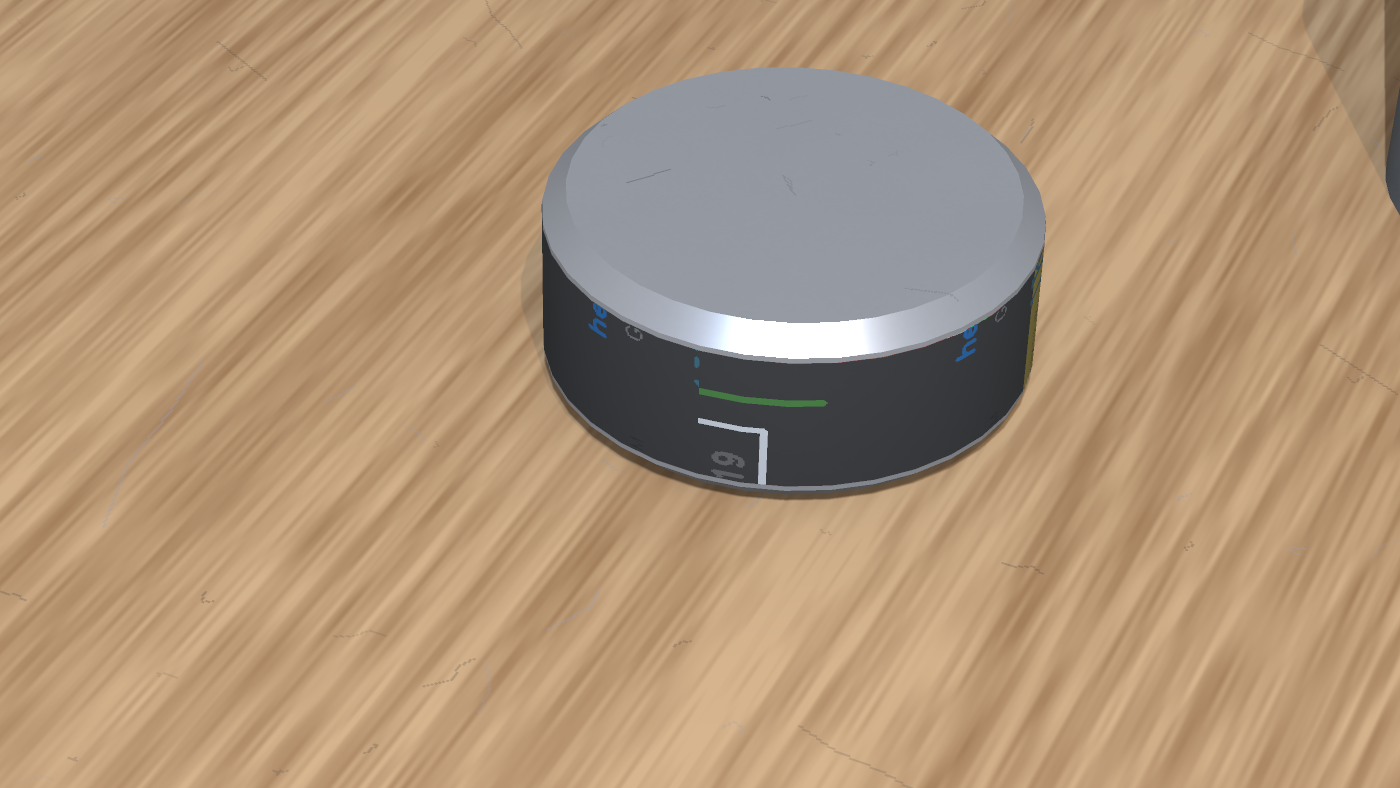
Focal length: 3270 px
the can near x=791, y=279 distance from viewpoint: 0.529 m.
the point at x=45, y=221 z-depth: 0.599 m.
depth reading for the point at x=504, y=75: 0.642 m.
